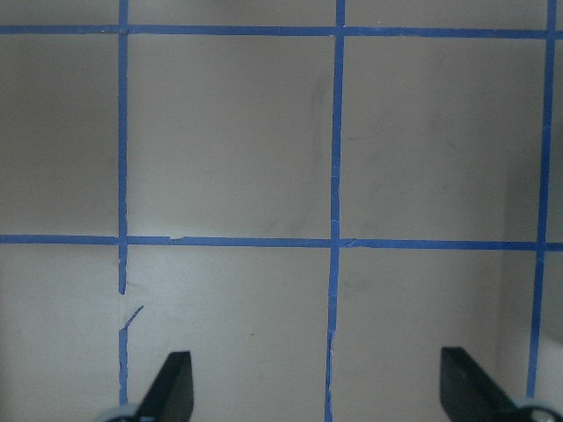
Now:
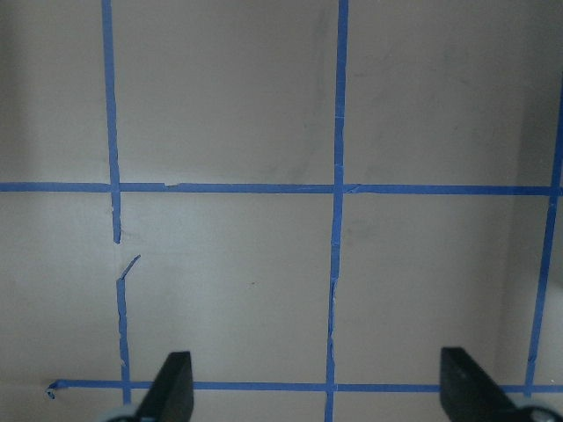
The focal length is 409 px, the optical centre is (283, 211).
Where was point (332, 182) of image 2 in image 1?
[328, 237]
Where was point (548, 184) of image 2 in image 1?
[534, 239]
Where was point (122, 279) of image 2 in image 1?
[125, 329]
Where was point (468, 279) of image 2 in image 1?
[462, 331]
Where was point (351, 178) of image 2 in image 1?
[347, 233]
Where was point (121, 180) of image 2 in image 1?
[129, 234]
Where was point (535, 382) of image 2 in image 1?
out of view
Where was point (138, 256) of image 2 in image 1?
[141, 306]
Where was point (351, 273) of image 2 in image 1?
[348, 325]
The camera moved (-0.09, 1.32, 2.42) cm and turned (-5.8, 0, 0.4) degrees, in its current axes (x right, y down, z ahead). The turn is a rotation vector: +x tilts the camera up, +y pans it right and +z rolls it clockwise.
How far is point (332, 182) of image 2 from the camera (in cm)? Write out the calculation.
Match in image 1: (328, 237)
Lens distortion: small
With the camera's turn undone = (328, 237) rotated by (5.8, 0, -0.4) degrees = (328, 195)
Shift in y = 195 - 182 = 13 px
Pixels from centre = 195 - 211 = -16 px
Depth = (focal length × move down - pixels from centre × move ahead) / shift = (409 × 1.32 - (-16) × 2.42) / 13 = (539.88 - (-38.72)) / 13 = 578.6 / 13 = 44.5 cm
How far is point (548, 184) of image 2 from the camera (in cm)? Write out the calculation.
Match in image 1: (534, 239)
Lens distortion: small
With the camera's turn undone = (534, 239) rotated by (5.8, 0, -0.4) degrees = (534, 196)
Shift in x = 534 - 548 = -14 px
Pixels from centre = 534 - 283 = 251 px
Depth = (focal length × move right - pixels from centre × move ahead) / shift = (409 × (-0.09) - 251 × 2.42) / (-14) = (-36.81 - 607.42) / (-14) = -644.23 / (-14) = 46.0 cm
